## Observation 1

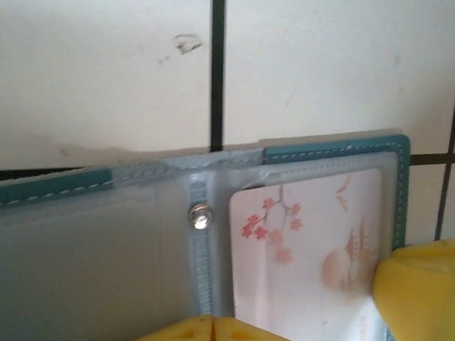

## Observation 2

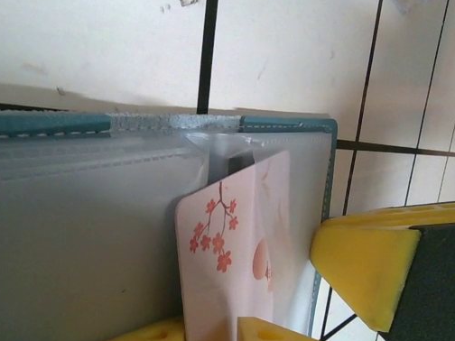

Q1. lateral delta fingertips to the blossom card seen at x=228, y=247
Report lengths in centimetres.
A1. 0.4 centimetres to the right

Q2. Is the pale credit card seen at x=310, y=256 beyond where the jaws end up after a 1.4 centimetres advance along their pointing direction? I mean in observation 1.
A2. Yes

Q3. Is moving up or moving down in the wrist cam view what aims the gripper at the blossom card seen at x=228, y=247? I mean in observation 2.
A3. Up

